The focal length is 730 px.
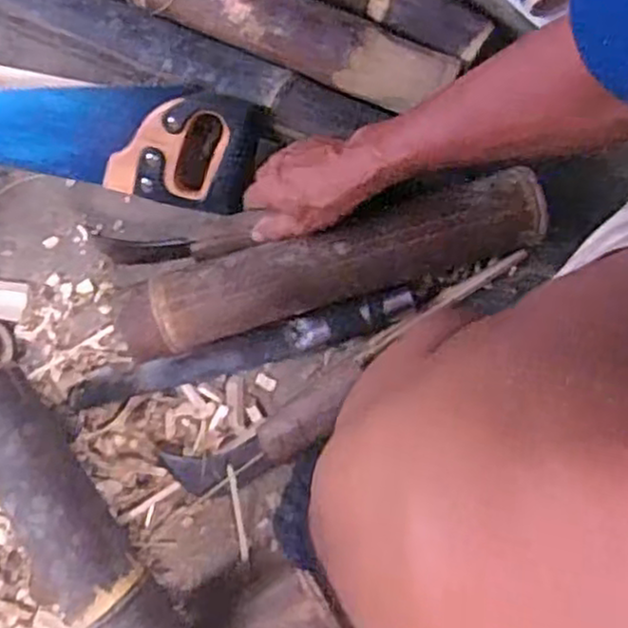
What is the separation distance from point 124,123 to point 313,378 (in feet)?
0.972

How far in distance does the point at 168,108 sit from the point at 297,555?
1.324 feet

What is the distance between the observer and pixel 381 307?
663 millimetres

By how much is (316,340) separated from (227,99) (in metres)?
0.236

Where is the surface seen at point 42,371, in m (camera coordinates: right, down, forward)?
(-0.259, 0.050, 0.686)

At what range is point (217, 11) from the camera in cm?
64.8

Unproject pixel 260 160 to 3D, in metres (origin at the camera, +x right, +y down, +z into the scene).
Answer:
(-0.051, -0.146, 0.660)

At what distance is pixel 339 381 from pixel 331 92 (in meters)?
0.265

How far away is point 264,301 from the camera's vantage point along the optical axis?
2.061ft

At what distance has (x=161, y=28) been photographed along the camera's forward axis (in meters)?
0.659

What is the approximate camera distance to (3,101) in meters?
0.666

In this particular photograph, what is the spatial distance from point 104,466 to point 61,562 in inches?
4.75

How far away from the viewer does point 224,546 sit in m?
0.678

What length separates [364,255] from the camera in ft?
2.053

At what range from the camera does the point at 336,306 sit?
26.20 inches

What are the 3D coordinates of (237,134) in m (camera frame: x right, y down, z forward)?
(-0.071, -0.168, 0.650)

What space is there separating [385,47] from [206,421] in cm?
37.9

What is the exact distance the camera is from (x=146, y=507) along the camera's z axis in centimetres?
66.9
